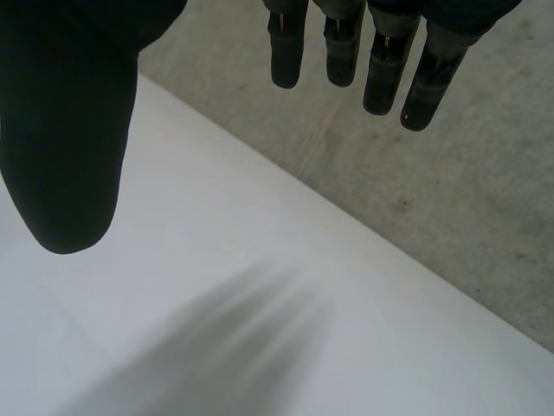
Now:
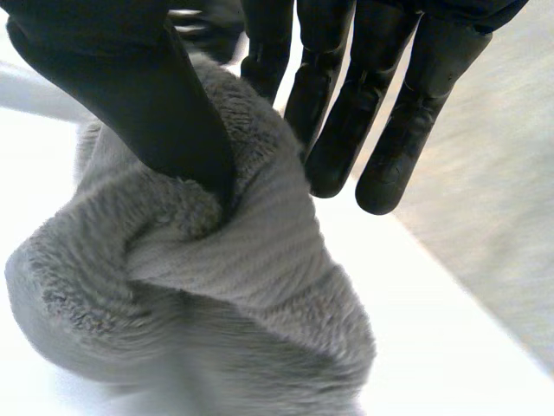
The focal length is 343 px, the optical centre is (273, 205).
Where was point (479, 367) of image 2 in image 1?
[329, 231]
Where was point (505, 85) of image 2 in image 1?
out of view
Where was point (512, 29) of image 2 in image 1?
out of view
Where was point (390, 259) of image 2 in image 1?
[248, 167]
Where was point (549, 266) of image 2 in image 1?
[373, 141]
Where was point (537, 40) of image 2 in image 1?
out of view
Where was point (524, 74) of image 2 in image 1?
out of view
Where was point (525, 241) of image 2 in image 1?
[354, 126]
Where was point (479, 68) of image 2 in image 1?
out of view
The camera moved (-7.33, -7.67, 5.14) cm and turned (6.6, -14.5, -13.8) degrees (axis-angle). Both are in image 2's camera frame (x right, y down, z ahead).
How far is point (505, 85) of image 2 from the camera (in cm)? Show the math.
Match in image 1: out of view, so can't triangulate
Estimated depth ≈ 58.1 cm
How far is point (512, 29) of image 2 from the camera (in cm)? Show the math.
Match in image 1: out of view, so can't triangulate
Estimated depth ≈ 58.2 cm
